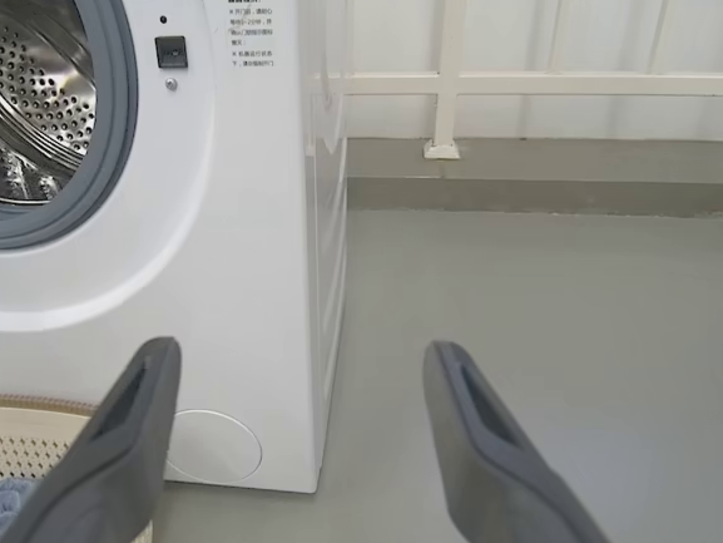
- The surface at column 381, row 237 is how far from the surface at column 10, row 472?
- 28 inches
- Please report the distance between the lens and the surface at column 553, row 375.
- 32 inches
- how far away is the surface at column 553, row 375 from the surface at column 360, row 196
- 20 inches
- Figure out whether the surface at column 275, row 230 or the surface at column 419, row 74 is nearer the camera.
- the surface at column 275, row 230
